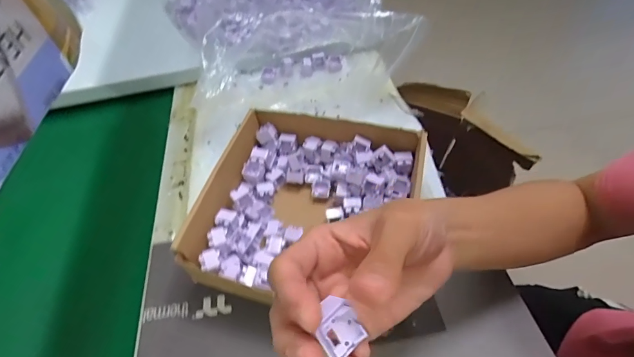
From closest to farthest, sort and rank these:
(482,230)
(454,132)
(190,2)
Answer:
(482,230), (190,2), (454,132)

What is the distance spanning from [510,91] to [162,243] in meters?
0.742

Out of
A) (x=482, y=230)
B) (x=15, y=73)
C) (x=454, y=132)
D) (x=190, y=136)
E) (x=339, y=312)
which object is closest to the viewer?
(x=339, y=312)

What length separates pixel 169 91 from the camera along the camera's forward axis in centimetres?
63.4

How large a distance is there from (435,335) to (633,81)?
79.4 centimetres

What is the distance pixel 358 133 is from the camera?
437mm

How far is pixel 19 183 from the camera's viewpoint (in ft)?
1.684

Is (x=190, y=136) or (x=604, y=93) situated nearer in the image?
(x=190, y=136)

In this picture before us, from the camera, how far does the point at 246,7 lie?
64.1 cm

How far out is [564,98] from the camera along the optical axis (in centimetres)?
84.0

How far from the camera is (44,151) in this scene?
539 millimetres

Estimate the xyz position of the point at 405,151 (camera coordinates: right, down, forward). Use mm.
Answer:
(100, -31, 433)

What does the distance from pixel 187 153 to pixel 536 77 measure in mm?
715

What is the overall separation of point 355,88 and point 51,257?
49.9cm

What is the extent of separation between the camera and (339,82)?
589 mm

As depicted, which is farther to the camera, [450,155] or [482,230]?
[450,155]

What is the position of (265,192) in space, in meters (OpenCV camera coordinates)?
(-0.058, 0.016, 0.435)

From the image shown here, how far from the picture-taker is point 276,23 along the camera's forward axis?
0.532 meters

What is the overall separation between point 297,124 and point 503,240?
0.852 feet

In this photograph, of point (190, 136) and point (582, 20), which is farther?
point (582, 20)

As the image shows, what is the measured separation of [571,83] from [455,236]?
747 mm

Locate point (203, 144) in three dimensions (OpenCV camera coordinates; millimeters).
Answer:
(-152, -46, 518)

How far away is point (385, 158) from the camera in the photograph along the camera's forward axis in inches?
16.45
